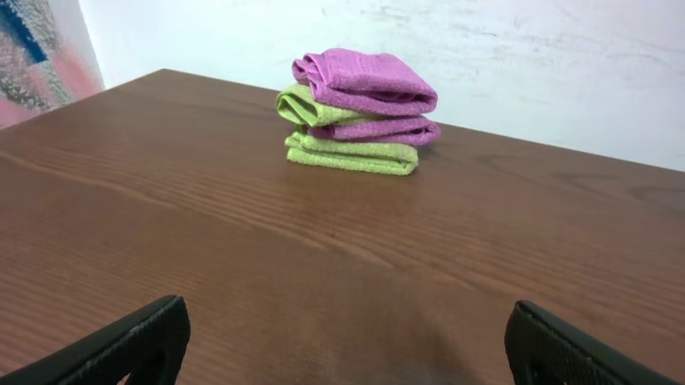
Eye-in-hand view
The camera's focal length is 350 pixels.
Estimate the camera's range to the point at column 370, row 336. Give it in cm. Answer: 25.5 cm.
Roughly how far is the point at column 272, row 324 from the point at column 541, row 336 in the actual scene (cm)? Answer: 21.2 cm.
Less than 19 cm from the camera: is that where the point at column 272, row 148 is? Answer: No.
